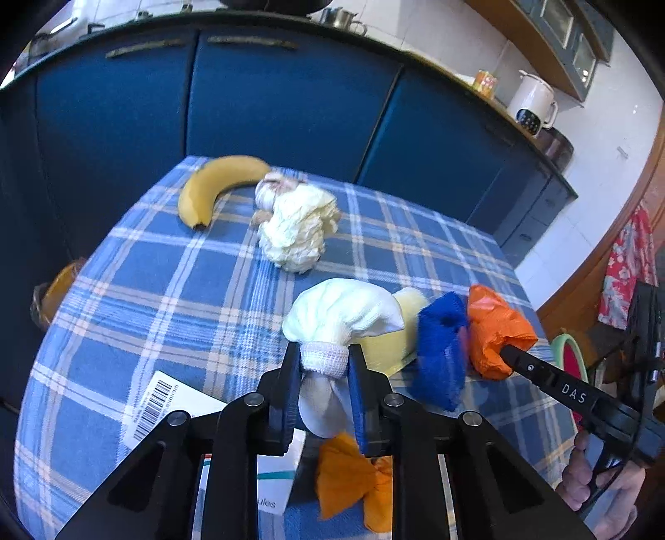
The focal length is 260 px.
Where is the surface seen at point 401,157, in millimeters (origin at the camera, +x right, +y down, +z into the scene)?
(174, -296, 530)

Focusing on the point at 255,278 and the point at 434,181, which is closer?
the point at 255,278

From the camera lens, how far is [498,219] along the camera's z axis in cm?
82.0

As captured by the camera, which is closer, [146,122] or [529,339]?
[529,339]

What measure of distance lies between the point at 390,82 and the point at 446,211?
1.475ft

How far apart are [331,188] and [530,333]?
28.9 centimetres

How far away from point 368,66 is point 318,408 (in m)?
0.528

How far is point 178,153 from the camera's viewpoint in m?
0.383

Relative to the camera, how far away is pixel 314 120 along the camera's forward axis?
42.0 centimetres

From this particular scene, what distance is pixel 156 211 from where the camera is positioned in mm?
218

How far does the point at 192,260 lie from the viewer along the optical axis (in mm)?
192

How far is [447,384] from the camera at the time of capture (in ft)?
0.481

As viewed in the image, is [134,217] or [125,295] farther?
[134,217]

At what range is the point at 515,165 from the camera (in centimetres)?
61.4

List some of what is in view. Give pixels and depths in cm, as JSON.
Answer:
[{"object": "crumpled white paper ball", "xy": [295, 229], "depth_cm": 17.8}, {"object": "blue cloth", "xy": [441, 349], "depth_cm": 15.1}, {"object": "orange waffle cloth", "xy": [495, 328], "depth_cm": 17.6}, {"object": "yellow sponge", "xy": [391, 345], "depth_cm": 16.9}, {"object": "small orange scrap", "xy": [345, 478], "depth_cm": 10.5}, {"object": "banana", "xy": [208, 187], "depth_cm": 22.4}]

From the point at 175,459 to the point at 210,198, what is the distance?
23.1 centimetres

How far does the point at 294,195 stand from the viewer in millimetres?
179

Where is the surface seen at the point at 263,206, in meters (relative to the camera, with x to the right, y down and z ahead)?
(-0.064, -0.078, 0.245)
